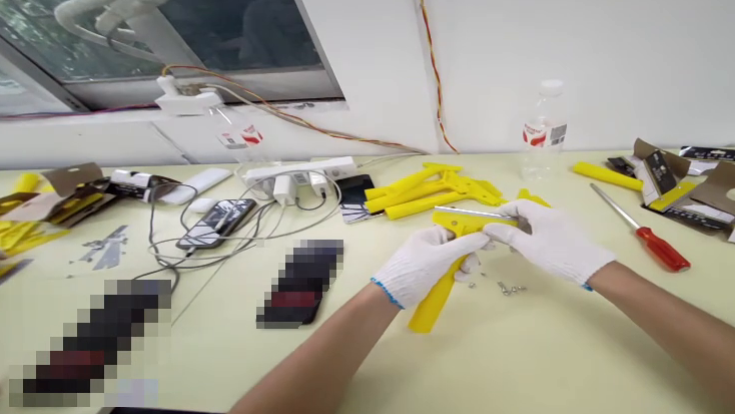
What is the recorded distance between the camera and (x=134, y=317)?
546 millimetres

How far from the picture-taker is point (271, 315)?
1.482ft

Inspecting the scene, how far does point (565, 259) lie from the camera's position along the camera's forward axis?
0.882 ft

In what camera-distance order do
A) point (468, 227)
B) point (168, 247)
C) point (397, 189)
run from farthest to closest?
point (168, 247), point (397, 189), point (468, 227)

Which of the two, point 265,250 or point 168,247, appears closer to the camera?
point 265,250

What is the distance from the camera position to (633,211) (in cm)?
42.6

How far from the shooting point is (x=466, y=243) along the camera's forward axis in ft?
1.07

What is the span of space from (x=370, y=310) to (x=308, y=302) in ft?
0.53

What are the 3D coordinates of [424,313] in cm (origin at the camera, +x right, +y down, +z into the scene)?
(6.4, 15.8, 35.3)

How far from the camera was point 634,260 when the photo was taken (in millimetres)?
358

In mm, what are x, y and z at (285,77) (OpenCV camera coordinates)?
(-172, -384, 788)

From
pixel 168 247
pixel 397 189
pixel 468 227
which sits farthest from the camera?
pixel 168 247

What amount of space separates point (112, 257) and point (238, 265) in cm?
24.5

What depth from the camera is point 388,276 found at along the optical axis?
322 mm

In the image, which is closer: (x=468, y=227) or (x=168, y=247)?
(x=468, y=227)

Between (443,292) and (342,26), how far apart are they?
0.56 m

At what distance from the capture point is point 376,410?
1.102ft

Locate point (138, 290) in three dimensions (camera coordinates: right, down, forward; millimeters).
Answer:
(-310, 157, 549)

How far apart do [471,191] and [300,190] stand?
0.34 metres

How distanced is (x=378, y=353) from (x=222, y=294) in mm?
253

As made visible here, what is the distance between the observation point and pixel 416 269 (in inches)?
12.26

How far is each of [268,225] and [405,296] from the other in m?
0.37
